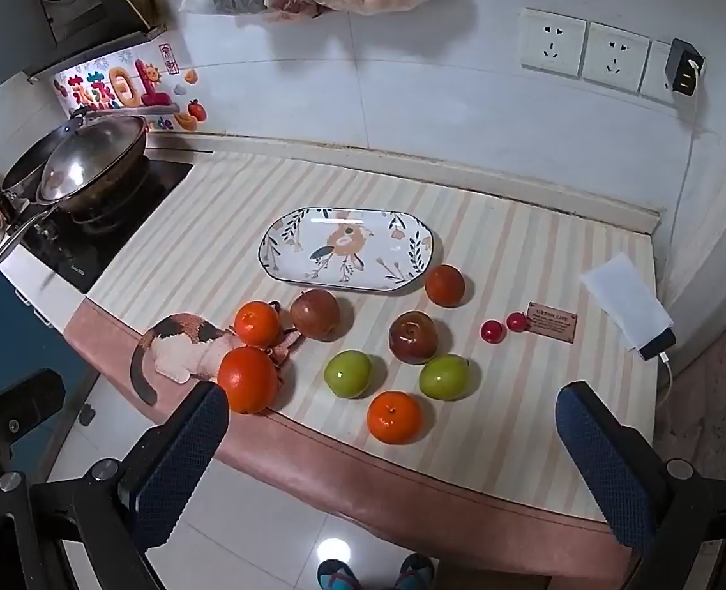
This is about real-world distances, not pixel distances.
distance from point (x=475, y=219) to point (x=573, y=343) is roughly 26.7 cm
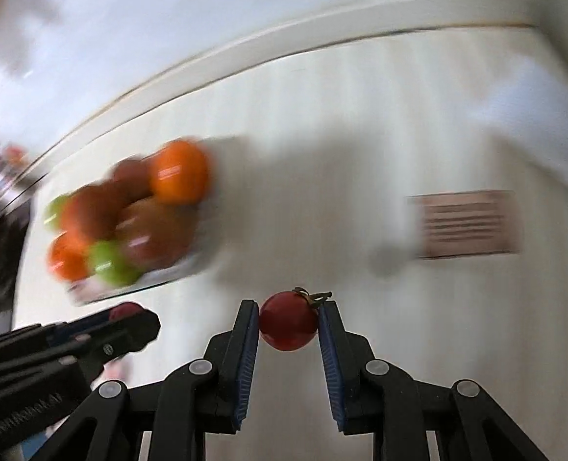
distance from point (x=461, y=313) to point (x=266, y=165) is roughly 20.1 cm
